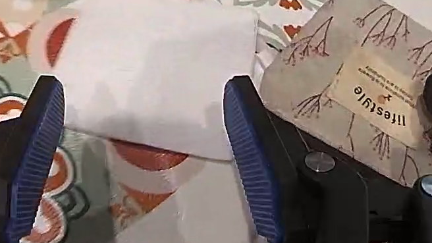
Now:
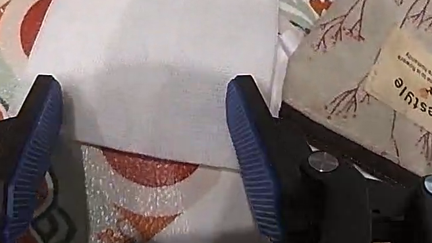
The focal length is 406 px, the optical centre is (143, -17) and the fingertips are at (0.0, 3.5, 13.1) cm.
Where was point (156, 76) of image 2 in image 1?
[156, 84]
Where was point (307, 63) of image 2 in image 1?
[280, 74]
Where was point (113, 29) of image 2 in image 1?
[122, 47]
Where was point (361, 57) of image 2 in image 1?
[325, 70]
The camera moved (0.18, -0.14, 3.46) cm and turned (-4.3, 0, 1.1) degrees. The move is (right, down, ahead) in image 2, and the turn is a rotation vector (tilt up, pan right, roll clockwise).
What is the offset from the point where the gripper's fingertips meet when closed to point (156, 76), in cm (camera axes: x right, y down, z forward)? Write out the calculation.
Same point in image 1: (156, 84)
Lens distortion: too large to triangulate
Estimated depth ~ 12.8 cm
Right of the camera = (x - centre x) * depth / focal length = (156 - 143) * 12.8 / 406 = 0.4 cm
Down from the camera = (y - centre y) * depth / focal length = (76 - (-17)) * 12.8 / 406 = 2.9 cm
Offset = (right, down, depth) - fingertips = (0.4, 2.9, 12.8) - (0.0, 3.5, 13.1) = (0.4, -0.6, -0.3) cm
Between the fingers? yes
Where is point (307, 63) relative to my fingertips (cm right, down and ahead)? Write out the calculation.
Same point in image 1: (280, 74)
Lens distortion: too large to triangulate
Estimated depth ~ 11.8 cm
Right of the camera ~ 5.1 cm
Down from the camera ~ 2.5 cm
Offset = (right, down, depth) - fingertips = (5.1, 2.5, 11.8) - (0.0, 3.5, 13.1) = (5.1, -1.0, -1.3) cm
Between the fingers? no
